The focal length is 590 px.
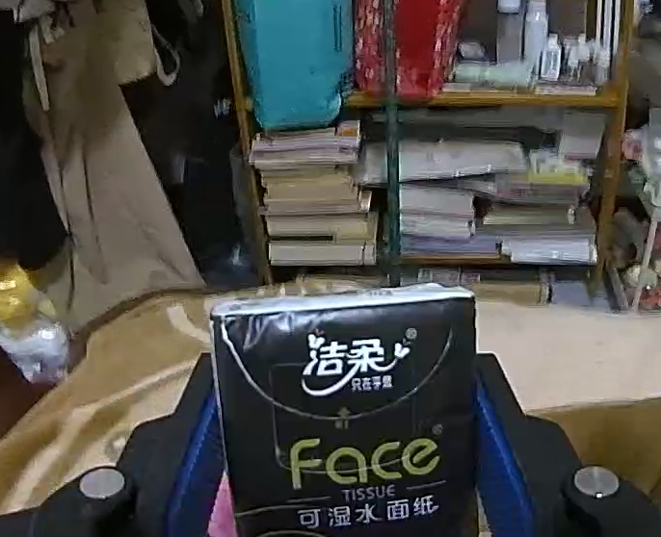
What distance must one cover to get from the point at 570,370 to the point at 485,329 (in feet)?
0.29

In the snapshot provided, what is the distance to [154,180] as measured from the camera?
101.2 cm

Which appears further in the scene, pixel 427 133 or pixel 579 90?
pixel 427 133

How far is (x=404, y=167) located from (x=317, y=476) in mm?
997

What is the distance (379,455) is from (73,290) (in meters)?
1.07

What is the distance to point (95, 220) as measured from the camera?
1.03 meters

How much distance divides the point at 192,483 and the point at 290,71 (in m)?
0.91

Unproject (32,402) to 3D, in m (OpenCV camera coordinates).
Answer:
(-0.603, 0.282, 1.079)

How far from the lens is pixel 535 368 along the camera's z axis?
45.0 cm

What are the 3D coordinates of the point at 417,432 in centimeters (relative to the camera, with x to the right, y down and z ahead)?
(1.5, 2.9, 10.0)

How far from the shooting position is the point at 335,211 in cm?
109.5

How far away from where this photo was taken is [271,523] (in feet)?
0.32

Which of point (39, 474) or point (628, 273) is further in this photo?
point (628, 273)

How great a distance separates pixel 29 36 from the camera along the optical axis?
792 millimetres

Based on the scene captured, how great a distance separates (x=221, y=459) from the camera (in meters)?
0.10

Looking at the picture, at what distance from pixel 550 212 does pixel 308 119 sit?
19.53 inches

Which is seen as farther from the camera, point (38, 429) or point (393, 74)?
point (393, 74)

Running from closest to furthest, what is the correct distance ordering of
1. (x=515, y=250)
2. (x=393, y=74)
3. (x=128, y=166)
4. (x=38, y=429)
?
(x=38, y=429), (x=393, y=74), (x=128, y=166), (x=515, y=250)

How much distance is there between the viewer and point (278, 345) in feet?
0.32

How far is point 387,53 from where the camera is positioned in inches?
34.84

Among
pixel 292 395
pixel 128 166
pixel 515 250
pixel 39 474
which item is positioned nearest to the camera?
pixel 292 395

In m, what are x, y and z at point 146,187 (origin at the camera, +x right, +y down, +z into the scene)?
(-0.327, -0.141, 1.016)

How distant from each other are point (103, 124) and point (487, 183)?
0.69 m
